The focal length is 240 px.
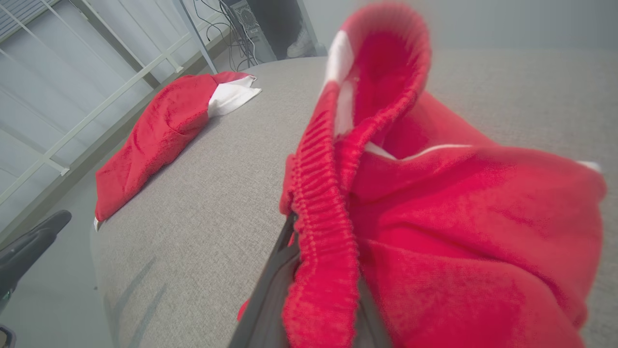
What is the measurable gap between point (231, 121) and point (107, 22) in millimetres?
1693

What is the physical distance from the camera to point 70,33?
1243mm

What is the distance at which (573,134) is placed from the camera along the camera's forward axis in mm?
144

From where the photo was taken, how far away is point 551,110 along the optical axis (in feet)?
0.52

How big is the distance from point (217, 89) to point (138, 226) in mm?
219

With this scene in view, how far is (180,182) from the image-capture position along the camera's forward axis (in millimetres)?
307

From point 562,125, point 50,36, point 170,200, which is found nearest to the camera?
point 562,125

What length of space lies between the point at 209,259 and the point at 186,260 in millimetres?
30

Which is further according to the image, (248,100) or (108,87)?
(108,87)

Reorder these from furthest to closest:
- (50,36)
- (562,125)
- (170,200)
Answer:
1. (50,36)
2. (170,200)
3. (562,125)

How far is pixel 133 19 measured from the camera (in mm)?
1385

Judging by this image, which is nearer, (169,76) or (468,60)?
(468,60)

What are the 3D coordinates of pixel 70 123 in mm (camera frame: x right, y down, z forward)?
(-1438, -424, 1384)

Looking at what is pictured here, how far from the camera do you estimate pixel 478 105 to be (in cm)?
18.8

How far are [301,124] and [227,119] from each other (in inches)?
5.57

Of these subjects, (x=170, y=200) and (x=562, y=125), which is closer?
(x=562, y=125)

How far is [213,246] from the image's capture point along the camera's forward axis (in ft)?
0.72

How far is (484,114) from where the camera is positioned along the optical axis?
0.18 m

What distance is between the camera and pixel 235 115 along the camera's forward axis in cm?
34.6

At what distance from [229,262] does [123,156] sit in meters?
0.26

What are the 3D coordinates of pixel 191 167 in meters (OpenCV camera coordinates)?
(-0.154, -0.034, 0.314)

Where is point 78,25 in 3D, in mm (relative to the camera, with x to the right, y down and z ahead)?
(-1288, -938, 1252)

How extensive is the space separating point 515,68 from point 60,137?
2.06m
